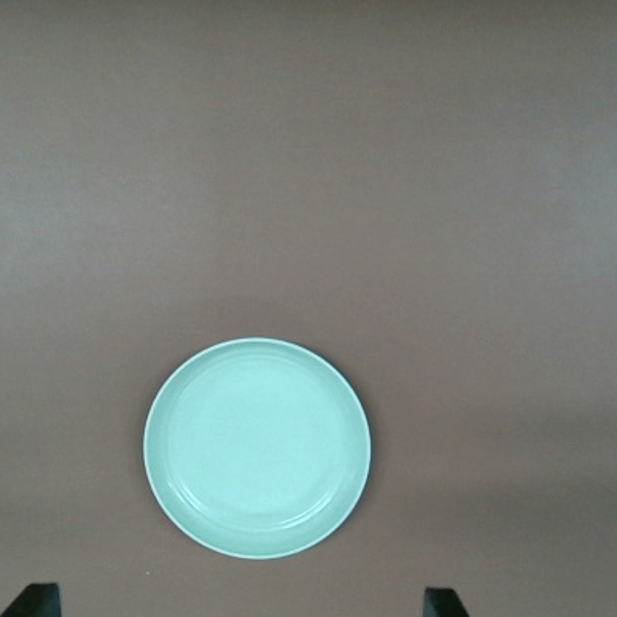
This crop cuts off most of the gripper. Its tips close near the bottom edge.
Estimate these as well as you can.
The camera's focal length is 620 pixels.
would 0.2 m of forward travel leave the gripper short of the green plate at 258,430 yes
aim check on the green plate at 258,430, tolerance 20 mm no
